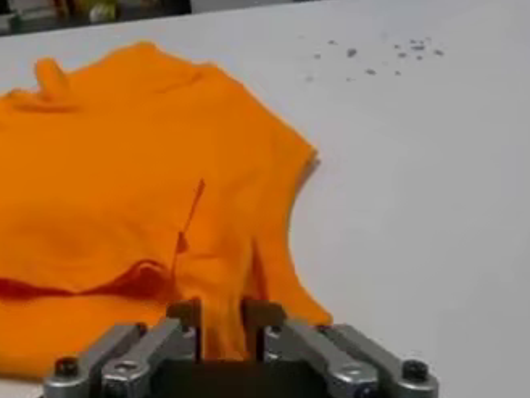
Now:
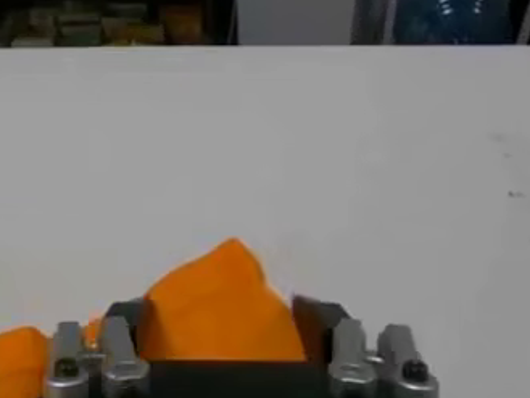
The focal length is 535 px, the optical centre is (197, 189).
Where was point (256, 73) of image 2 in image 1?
[167, 29]
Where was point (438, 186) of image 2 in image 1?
[259, 60]
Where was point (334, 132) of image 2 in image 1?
[207, 47]
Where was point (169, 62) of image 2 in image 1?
[113, 30]
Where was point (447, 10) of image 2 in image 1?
hidden
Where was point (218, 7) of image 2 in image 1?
hidden
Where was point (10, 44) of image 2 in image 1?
hidden
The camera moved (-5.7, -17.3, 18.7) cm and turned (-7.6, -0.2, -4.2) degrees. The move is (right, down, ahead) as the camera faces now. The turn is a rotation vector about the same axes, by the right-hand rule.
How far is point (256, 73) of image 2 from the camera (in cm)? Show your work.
Match in image 1: (167, 29)
Lens distortion: small
Without the rotation = (167, 29) rotated by (7.6, 0.2, 4.2) degrees = (182, -54)
Disparity in y = -54 - 73 = -127 px
Pixels from centre = -54 - 189 = -243 px
Depth = (focal length * move down - pixels from centre * move ahead) / disparity = (535 * (-17.3) - (-243) * 18.7) / (-127) = (-9255.5 - (-4544.1)) / (-127) = -4711.4 / (-127) = 37.1 cm
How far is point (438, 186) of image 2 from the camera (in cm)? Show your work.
Match in image 1: (259, 60)
Lens distortion: small
Without the rotation = (259, 60) rotated by (7.6, 0.2, 4.2) degrees = (276, -13)
Disparity in y = -13 - 186 = -199 px
Pixels from centre = -13 - 189 = -202 px
Depth = (focal length * move down - pixels from centre * move ahead) / disparity = (535 * (-17.3) - (-202) * 18.7) / (-199) = (-9255.5 - (-3777.4)) / (-199) = -5478.1 / (-199) = 27.5 cm
